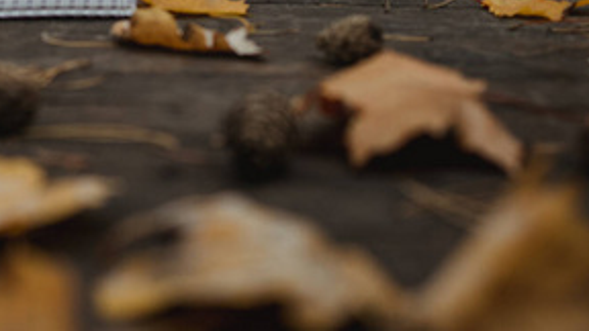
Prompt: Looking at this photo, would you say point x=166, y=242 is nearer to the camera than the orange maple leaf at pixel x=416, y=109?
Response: Yep

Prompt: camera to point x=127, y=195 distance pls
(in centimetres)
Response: 53

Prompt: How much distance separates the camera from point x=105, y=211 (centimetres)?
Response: 51

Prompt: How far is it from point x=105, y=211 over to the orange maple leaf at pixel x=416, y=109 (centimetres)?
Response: 16

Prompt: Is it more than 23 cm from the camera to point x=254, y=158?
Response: Yep

